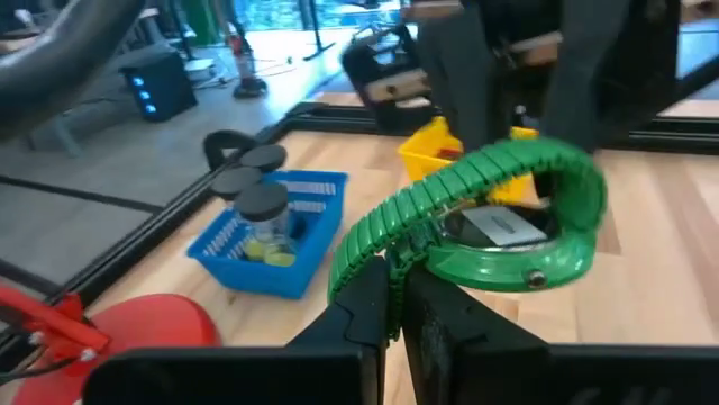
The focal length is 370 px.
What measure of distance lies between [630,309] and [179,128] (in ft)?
11.360

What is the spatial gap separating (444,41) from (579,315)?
26.1cm

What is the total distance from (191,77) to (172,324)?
14.385 feet

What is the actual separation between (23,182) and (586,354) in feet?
11.997

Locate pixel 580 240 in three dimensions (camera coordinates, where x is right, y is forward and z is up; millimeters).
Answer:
(55, 92, -9)

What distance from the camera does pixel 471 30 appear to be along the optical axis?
0.135m

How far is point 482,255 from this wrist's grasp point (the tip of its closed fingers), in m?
0.030

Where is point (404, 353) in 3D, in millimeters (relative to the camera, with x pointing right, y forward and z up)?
(34, 287, -117)

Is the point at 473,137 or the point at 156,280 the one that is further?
the point at 156,280

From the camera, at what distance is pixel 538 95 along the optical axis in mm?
167

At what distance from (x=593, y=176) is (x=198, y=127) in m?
3.439

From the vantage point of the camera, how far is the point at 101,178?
2.559 meters

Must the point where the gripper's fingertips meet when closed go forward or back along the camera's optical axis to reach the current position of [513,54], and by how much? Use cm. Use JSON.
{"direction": "forward", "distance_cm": 4.3}

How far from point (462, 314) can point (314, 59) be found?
15.407 feet

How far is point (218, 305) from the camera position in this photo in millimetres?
349

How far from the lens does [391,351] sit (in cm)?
29.0

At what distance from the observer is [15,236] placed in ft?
6.824

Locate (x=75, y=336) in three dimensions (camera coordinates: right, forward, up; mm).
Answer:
(-194, 244, -89)

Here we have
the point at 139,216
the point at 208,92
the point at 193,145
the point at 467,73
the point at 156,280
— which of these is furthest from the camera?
the point at 208,92

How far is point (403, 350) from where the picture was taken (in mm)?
290

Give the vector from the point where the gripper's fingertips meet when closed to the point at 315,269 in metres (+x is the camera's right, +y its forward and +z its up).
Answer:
(-0.058, 0.259, -0.045)

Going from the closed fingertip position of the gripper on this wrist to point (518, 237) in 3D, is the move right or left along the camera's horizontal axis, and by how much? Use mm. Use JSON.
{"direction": "right", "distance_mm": 30}

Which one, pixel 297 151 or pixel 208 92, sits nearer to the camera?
pixel 297 151

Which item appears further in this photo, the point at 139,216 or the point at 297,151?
the point at 139,216

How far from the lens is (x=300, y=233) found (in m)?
0.415

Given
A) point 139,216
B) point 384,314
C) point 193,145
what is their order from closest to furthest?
point 384,314
point 139,216
point 193,145

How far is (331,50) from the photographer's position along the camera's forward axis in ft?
14.904
